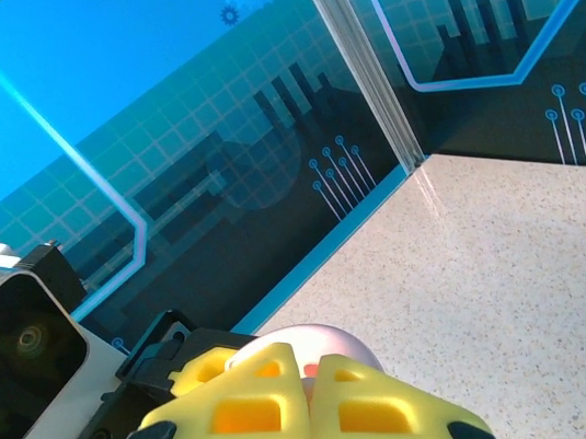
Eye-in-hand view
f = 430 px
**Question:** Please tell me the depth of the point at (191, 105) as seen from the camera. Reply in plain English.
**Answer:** That's 0.699 m.

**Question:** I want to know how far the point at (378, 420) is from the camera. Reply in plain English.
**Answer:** It's 0.072 m away.

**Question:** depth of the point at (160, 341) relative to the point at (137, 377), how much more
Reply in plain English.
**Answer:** 0.027 m farther.

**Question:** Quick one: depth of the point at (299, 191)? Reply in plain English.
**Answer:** About 0.823 m from the camera.

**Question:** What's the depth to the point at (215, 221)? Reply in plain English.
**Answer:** The depth is 0.755 m.

